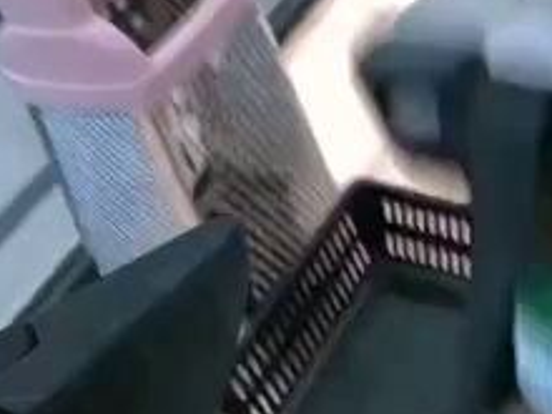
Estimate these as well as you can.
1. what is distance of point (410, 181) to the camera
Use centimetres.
52.2 cm, roughly.
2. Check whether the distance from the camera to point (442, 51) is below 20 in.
Yes
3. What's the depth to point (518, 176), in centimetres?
The depth is 18.6 cm.
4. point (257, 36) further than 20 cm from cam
Yes
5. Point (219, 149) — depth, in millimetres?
I'd say 385 mm.
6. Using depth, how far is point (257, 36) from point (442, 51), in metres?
About 0.205 m apart.
